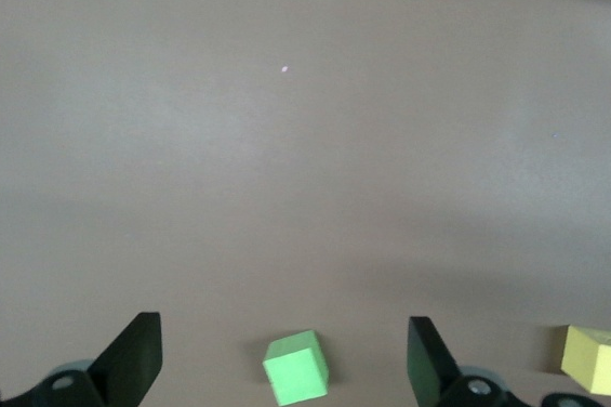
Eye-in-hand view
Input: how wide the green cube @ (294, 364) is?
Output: 7 centimetres.
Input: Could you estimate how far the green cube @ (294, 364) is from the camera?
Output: 50 centimetres.
